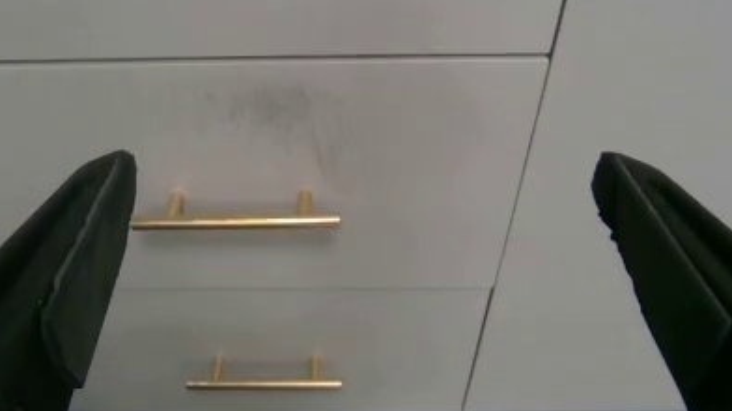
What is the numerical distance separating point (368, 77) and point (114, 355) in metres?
0.423

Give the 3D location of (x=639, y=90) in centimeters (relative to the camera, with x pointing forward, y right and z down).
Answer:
(41.2, 17.9, -7.6)

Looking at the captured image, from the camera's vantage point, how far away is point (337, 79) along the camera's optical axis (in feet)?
1.261

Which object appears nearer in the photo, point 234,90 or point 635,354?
point 234,90

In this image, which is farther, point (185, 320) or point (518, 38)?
point (185, 320)

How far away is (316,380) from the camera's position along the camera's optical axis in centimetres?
63.3

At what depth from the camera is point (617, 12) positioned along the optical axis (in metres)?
0.366

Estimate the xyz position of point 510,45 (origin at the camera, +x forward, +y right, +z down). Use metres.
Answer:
(0.377, 0.088, -0.098)

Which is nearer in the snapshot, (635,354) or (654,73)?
(654,73)

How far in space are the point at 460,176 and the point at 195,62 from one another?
206mm

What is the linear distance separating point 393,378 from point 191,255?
11.45 inches

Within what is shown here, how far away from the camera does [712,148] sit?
45.6cm

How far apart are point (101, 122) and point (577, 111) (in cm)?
32.0

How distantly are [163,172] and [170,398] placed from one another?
1.230 ft

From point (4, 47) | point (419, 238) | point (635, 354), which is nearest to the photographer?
point (4, 47)

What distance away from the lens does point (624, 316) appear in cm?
60.9

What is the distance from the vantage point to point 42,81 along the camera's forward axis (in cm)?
36.4

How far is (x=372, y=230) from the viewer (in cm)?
49.2

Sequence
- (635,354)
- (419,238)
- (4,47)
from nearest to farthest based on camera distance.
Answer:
(4,47)
(419,238)
(635,354)

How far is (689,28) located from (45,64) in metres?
0.394

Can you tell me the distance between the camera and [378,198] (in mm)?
465

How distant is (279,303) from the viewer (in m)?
0.559

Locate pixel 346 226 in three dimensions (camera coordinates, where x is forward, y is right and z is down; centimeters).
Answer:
(48.6, -1.7, 1.7)
